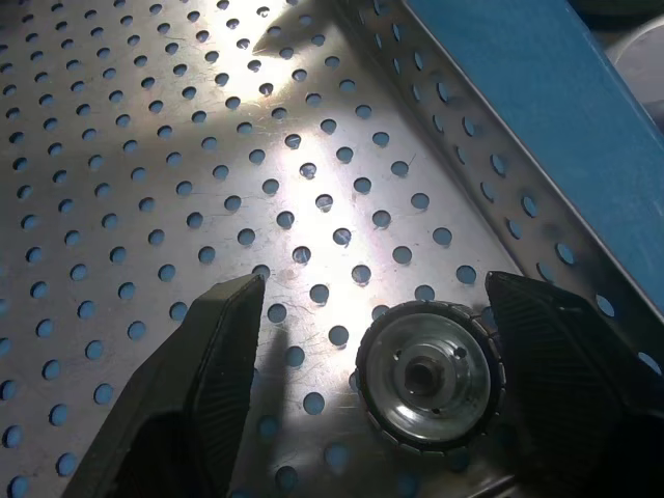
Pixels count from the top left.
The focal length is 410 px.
camera-to-metal rollers at pixel <425, 375> distance (m) = 0.103
farther object (the surface at <521, 313> | the surface at <15, 140>) = surface at <15, 140>
closer one (the surface at <102, 62>, the surface at <212, 166>) = surface at <212, 166>
the surface at <187, 187> z-depth (m) = 0.152
the surface at <224, 267> observed depth (m) = 0.138
the surface at <334, 201> distance from lens (m) = 0.142
range the surface at <224, 267> to the metal rollers at pixel <425, 375> (m) = 0.074
